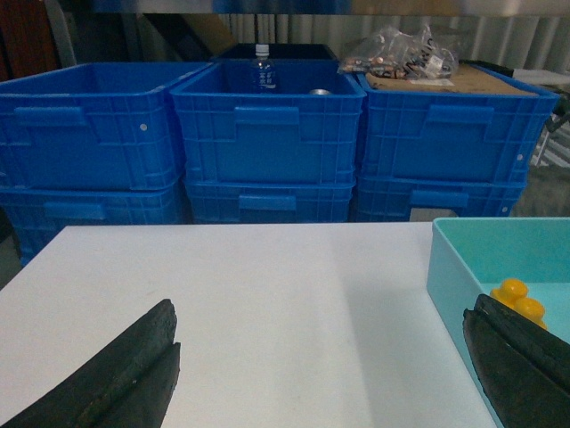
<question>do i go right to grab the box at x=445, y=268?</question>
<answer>yes</answer>
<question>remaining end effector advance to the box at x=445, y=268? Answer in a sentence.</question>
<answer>The remaining forward travel before the fingers are even with the box at x=445, y=268 is 25.0 cm.</answer>
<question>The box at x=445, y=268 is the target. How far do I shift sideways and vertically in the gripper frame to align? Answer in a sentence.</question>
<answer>The gripper should go 16.6 cm to the right and 18.3 cm down.</answer>
